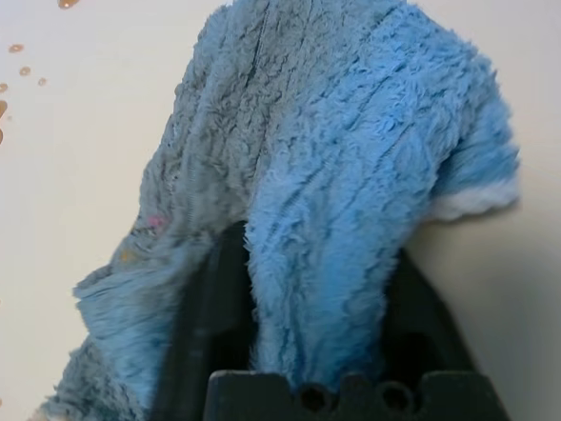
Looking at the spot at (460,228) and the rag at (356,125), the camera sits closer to the rag at (356,125).
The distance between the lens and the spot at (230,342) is 75 millimetres.
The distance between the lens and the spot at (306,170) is 86 millimetres.
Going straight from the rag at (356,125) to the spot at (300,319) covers 45 millimetres.
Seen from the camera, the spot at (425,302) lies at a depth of 81 millimetres.
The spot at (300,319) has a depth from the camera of 82 millimetres.
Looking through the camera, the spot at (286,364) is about 80 millimetres away.
